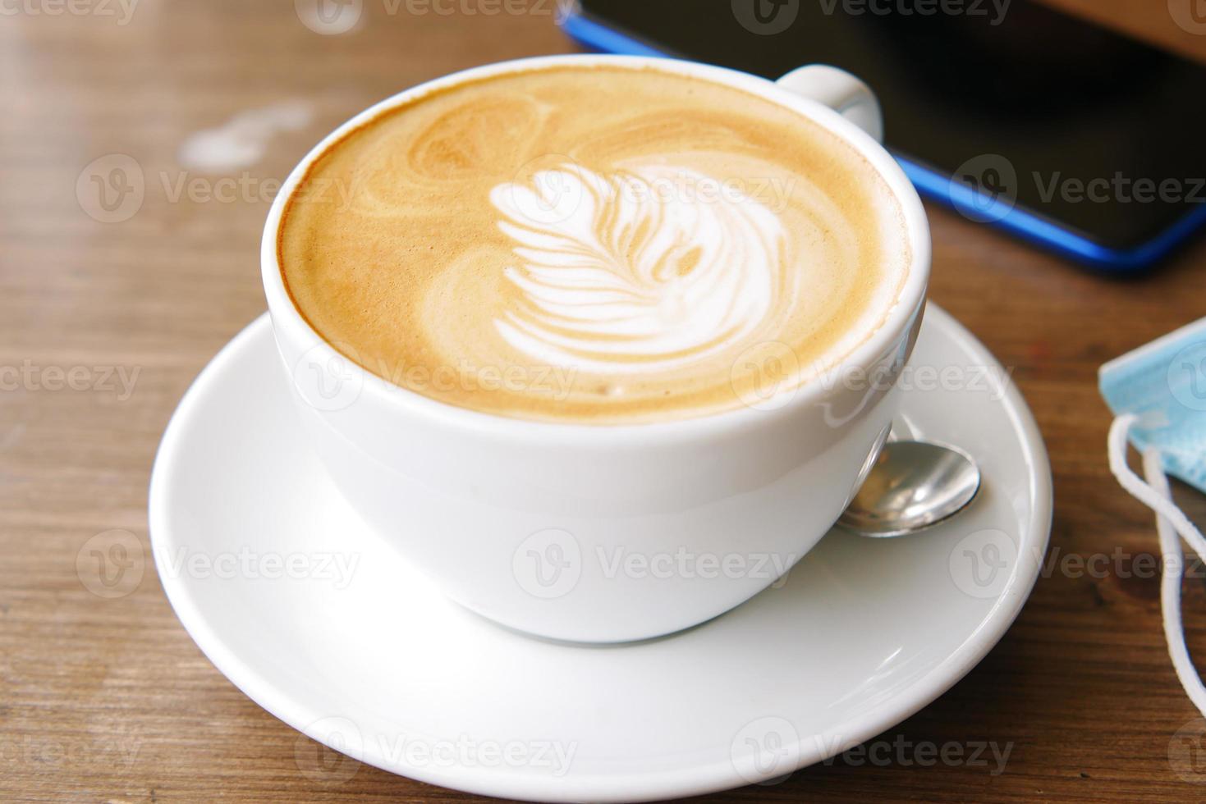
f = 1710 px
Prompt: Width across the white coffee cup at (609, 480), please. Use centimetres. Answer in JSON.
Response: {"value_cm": 8.5}

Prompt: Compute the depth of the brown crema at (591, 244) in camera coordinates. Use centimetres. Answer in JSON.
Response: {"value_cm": 27.4}

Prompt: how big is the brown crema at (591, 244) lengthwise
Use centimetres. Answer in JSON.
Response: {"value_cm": 9.9}

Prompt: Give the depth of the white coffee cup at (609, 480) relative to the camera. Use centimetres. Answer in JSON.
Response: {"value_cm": 23.4}

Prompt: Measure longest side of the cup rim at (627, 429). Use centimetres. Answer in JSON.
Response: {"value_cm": 9.7}

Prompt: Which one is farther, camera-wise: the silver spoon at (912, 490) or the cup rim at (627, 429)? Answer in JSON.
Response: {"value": "silver spoon"}

